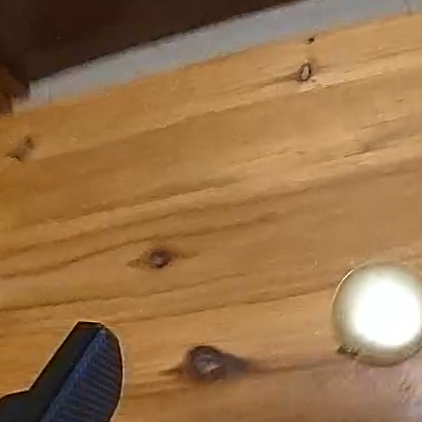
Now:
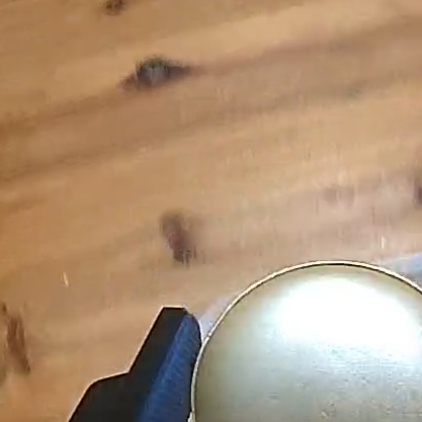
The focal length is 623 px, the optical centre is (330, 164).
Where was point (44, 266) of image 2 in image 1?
out of view
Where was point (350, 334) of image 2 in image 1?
out of view
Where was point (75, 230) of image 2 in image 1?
out of view
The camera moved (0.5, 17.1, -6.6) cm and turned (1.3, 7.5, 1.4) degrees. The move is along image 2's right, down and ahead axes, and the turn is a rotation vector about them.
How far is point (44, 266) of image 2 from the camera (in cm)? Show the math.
In image 1: out of view, so can't triangulate
Estimated depth ≈ 31.5 cm
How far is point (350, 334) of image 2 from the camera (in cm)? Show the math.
In image 1: out of view, so can't triangulate
Estimated depth ≈ 9.9 cm
